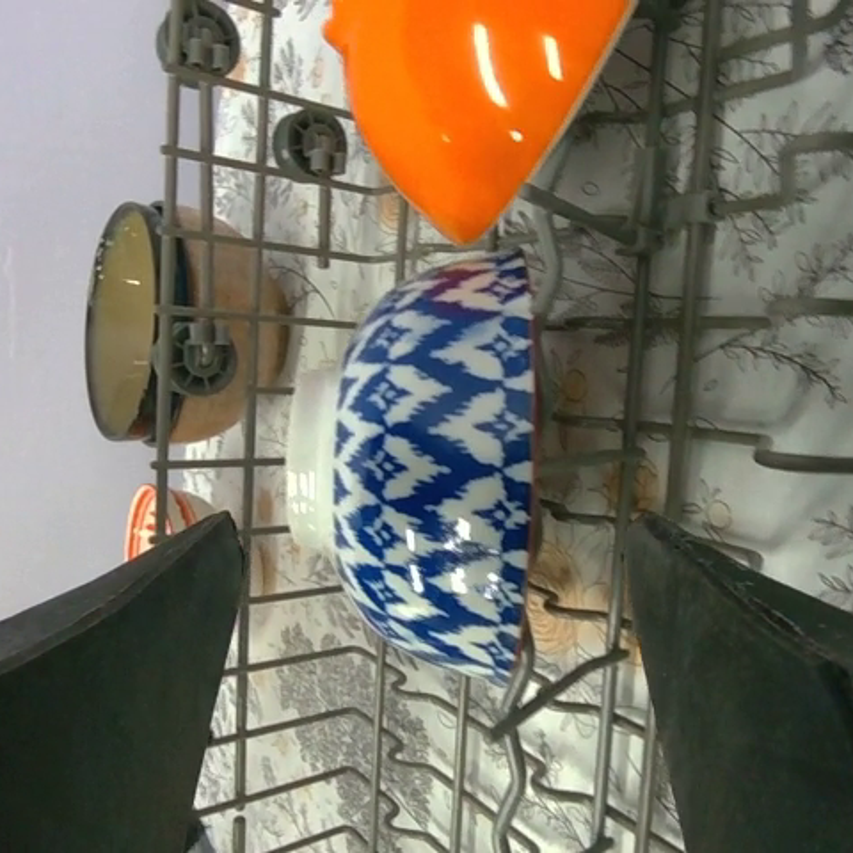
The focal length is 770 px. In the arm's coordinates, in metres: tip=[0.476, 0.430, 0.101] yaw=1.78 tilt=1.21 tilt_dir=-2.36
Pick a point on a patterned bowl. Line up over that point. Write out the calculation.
Patterned bowl: at (409, 434)
Going straight down, the gripper lands at: (483, 526)
Gap right in the picture: about -0.012 m
Gap up in the picture: about 0.019 m
Picture right, in the arm's axes = (cos(yaw), sin(yaw)) = (cos(1.78), sin(1.78)) = (-0.208, 0.978)
Picture up, in the arm's axes = (-sin(yaw), cos(yaw)) = (-0.978, -0.208)
Move = gap right * picture right + gap up * picture up = -0.012 * (-0.208, 0.978) + 0.019 * (-0.978, -0.208) = (-0.016, -0.016) m
Goal = tip + move = (0.476, 0.430) + (-0.016, -0.016) = (0.460, 0.414) m
Length of the move = sqrt((-0.016)^2 + (-0.016)^2) = 0.023 m
Lined up to begin with (within 0.02 m)? 0.023 >= 0.02, so no
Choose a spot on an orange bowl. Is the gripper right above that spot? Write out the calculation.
Orange bowl: at (473, 71)
Going straight down, the gripper lands at: (483, 526)
Gap right in the picture: about -0.001 m
Gap up in the picture: about 0.094 m
Picture right, in the arm's axes = (cos(yaw), sin(yaw)) = (cos(1.78), sin(1.78)) = (-0.208, 0.978)
Picture up, in the arm's axes = (-sin(yaw), cos(yaw)) = (-0.978, -0.208)
Move = gap right * picture right + gap up * picture up = -0.001 * (-0.208, 0.978) + 0.094 * (-0.978, -0.208) = (-0.092, -0.021) m
Goal = tip + move = (0.476, 0.430) + (-0.092, -0.021) = (0.384, 0.409) m
Length of the move = sqrt((-0.092)^2 + (-0.021)^2) = 0.094 m
Lined up (within 0.02 m)? 0.094 >= 0.02, so no
